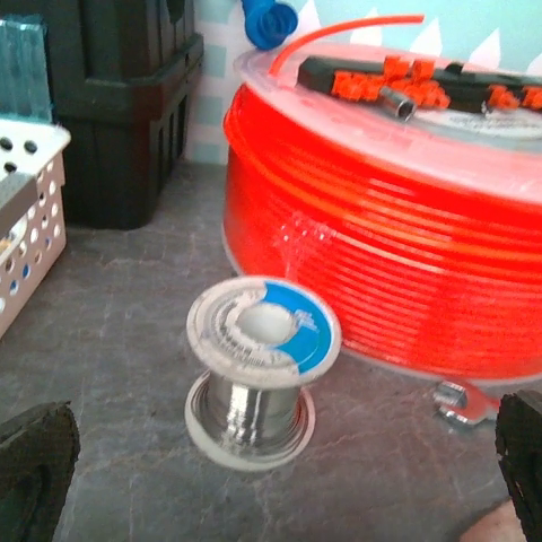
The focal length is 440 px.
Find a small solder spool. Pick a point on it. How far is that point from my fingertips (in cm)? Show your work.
Where the fingertips would meet: at (274, 420), depth ≈ 9.6 cm
Small solder spool: at (260, 378), depth ≈ 15.8 cm
Forward = object depth - fingertip depth = 15.8 - 9.6 = 6.2 cm
Right of the fingertips ≈ -0.4 cm
Down from the fingertips ≈ 0.6 cm
Distance = sqrt(forward^2 + right^2 + down^2) = sqrt(6.2^2 + (-0.4)^2 + 0.6^2) = 6.2 cm
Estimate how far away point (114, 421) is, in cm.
20.4
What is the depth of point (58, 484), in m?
0.09
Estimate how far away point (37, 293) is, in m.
0.26
